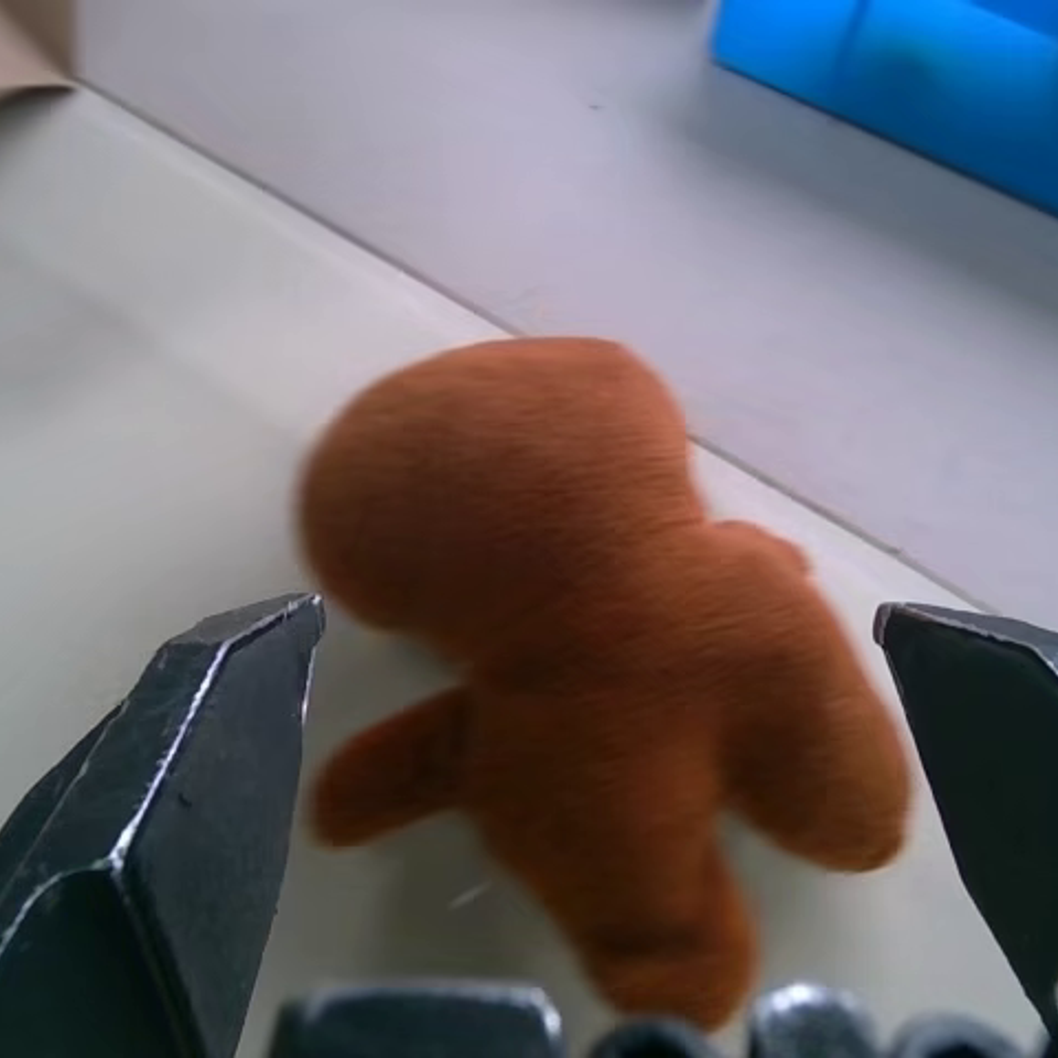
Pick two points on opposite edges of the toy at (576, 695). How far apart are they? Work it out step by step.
Real size ≈ 8.1 cm
Edge pixels: (320, 439), (721, 840)
Size in the image = √((721 − 320)² + (840 − 439)²) = 567 px
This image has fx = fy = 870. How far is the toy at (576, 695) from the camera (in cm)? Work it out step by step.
Distance = focal length × real size / size in the image = 870 × 8.1 / 567 = 12.4 cm
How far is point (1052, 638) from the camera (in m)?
0.079
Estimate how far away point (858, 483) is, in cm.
18.7
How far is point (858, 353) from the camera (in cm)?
20.9
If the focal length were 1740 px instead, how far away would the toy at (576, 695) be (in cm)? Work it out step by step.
Distance = focal length × real size / size in the image = 1740 × 8.1 / 567 = 24.9 cm
